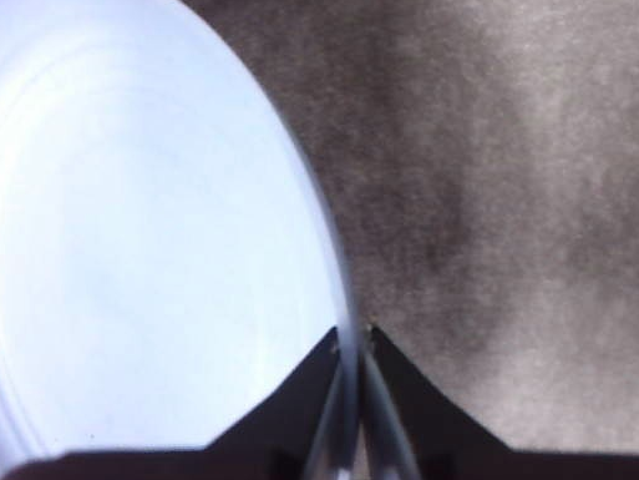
Do you think the point at (613,342) or the point at (65,40) is closer to the camera? the point at (613,342)
What's the depth of the point at (90,338) in this frame? No need to be exact. approximately 8 inches
Measure how far the point at (613,342) and the point at (45,99) are from each other. No need to be exact. approximately 7 inches
Please report the distance between the lens and the point at (161,119). No need to be exact. approximately 7 inches
Say the depth of the point at (45,99). No need to be exact. approximately 7 inches
Give me the depth of the point at (183,254). No need to be exact. approximately 7 inches
does the point at (416,9) exceed 2.9 inches in distance from the camera
Return a boolean. true
